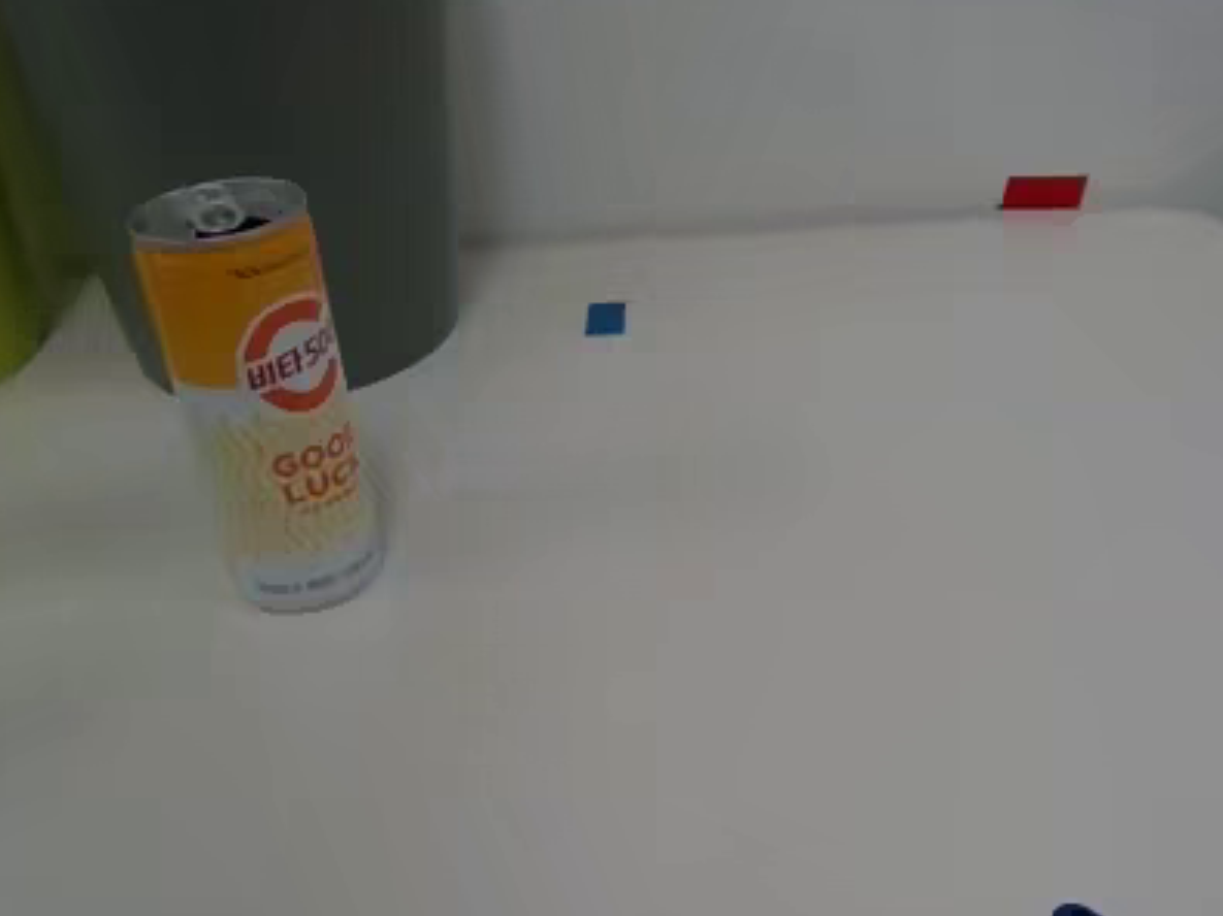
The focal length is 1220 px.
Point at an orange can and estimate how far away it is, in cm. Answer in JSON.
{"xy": [236, 301], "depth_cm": 34.8}
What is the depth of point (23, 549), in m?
0.464
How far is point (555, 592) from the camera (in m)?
0.419
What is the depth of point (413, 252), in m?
0.540
